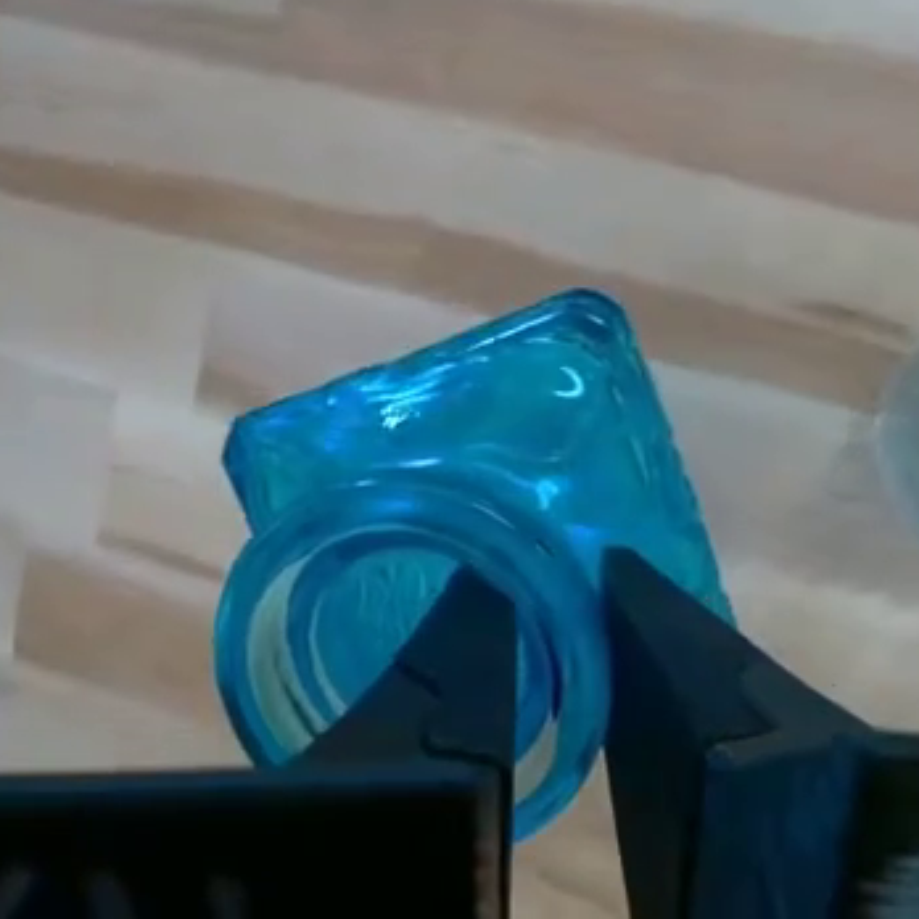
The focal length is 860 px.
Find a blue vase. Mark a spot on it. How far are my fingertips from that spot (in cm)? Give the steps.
Where the fingertips would meet: pixel (550, 590), depth: about 10.9 cm
Blue vase: pixel (479, 455), depth: about 11.3 cm
Forward = object depth - fingertip depth = 11.3 - 10.9 = 0.4 cm
Right of the fingertips: about -0.9 cm
Down from the fingertips: about -1.7 cm
Straight-line distance = sqrt(forward^2 + right^2 + down^2) = sqrt(0.4^2 + (-0.9)^2 + (-1.7)^2) = 2.0 cm
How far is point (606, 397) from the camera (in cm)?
11.5
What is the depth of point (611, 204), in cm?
20.5
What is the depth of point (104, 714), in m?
0.256
